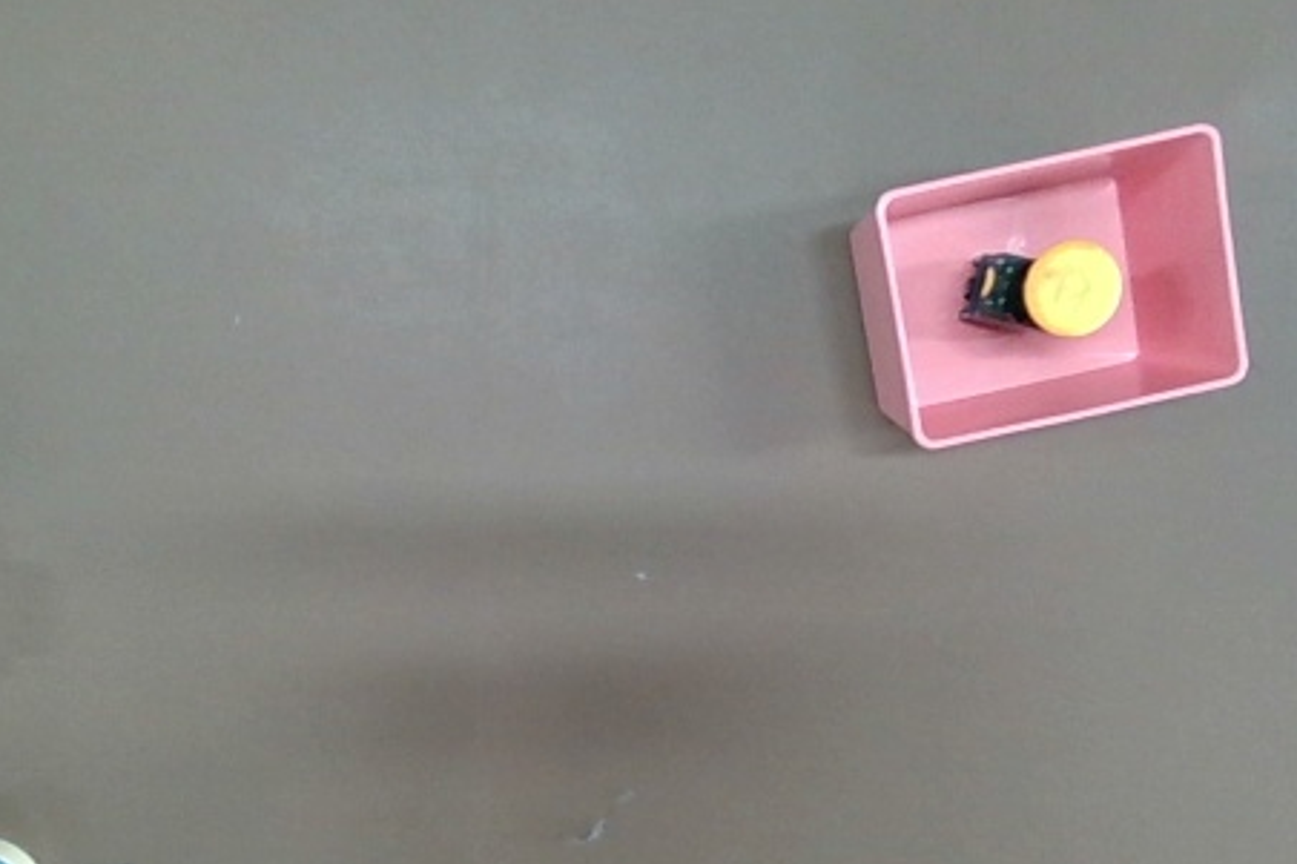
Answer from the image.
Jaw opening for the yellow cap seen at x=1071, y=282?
Approximately 1.5 in.
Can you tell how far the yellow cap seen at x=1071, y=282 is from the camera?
Approximately 17.6 in.
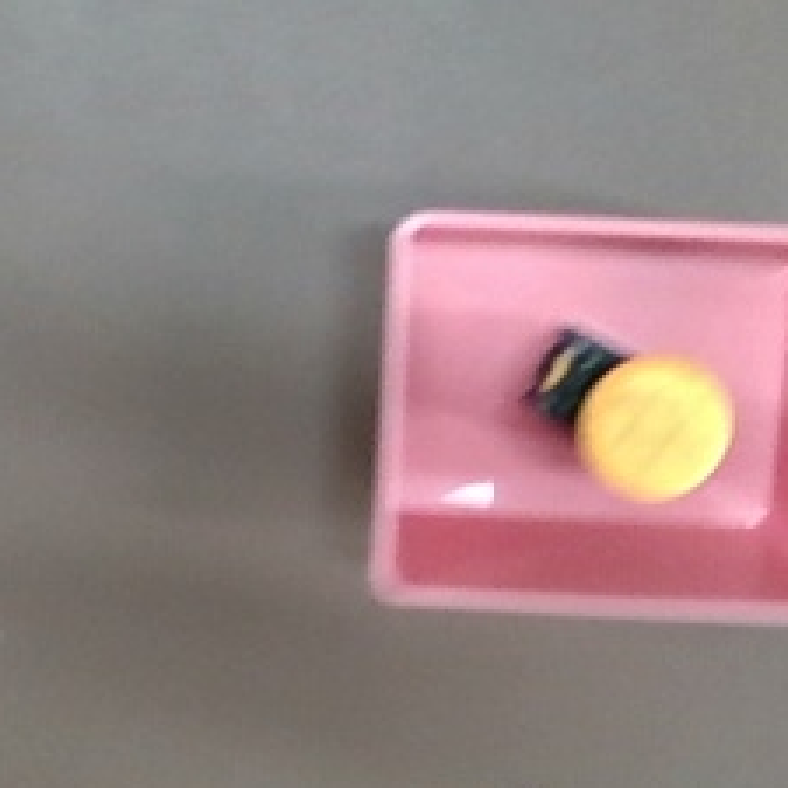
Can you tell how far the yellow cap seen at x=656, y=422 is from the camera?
Approximately 14.0 in.
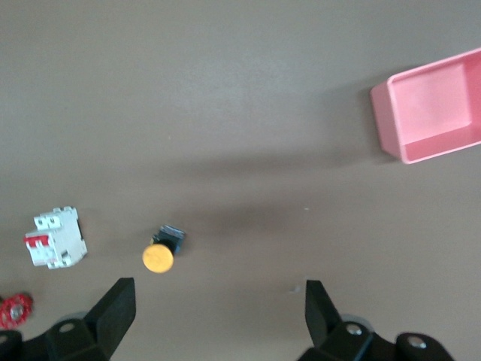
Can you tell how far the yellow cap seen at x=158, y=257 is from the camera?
Approximately 14.9 in.
